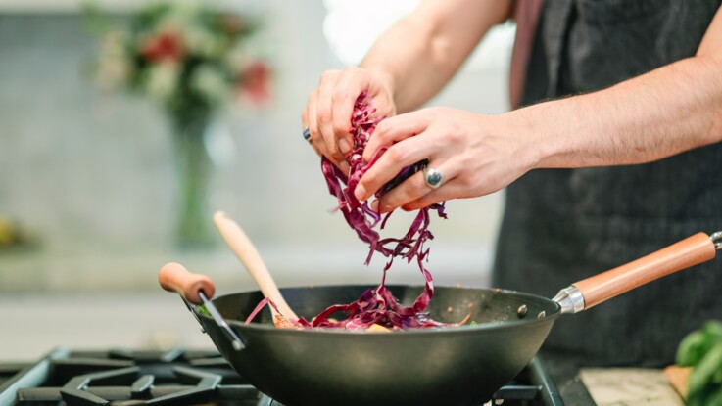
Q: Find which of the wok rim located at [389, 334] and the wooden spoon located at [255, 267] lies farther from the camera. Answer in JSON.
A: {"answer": "wooden spoon"}
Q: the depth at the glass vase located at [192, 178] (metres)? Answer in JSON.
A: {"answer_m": 2.549}
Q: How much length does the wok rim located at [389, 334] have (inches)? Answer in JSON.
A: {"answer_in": 11.4}
